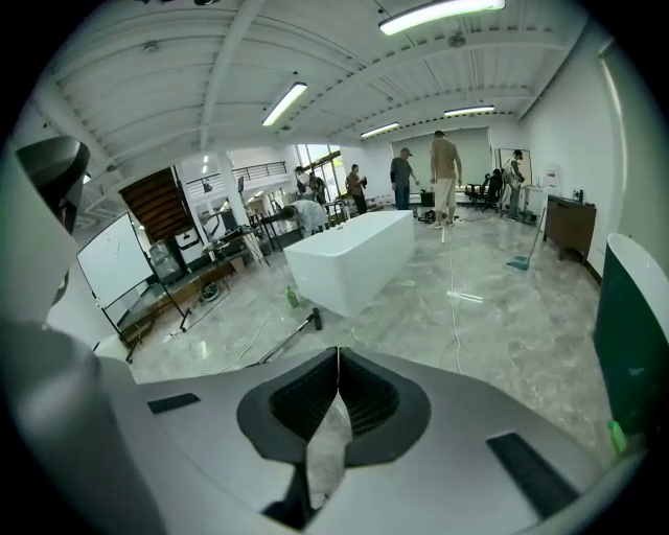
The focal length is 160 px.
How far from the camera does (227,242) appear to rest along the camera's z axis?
7.250 ft

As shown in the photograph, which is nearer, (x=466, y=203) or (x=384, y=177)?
(x=466, y=203)

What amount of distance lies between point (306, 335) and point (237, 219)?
3168 millimetres

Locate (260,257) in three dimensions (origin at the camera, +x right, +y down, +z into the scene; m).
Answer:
(-1.785, -0.310, 3.382)

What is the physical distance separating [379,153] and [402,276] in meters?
5.525

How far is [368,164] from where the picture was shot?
5379mm

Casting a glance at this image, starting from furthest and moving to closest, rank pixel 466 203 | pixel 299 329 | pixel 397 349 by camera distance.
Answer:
1. pixel 466 203
2. pixel 299 329
3. pixel 397 349

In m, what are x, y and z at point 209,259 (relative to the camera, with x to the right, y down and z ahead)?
(-3.272, -0.291, 3.334)

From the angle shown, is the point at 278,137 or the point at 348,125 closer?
the point at 278,137

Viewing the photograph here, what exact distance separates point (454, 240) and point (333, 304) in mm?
2148

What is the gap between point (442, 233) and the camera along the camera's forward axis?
246.8 centimetres

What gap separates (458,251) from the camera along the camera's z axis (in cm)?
182.7

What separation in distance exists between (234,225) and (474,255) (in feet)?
15.109

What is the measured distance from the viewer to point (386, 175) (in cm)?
518.8

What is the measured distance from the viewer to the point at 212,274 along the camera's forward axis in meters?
2.827

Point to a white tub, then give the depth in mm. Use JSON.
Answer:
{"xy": [350, 259], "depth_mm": 1085}

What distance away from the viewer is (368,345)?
1.019 m

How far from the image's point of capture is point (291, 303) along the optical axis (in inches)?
61.54
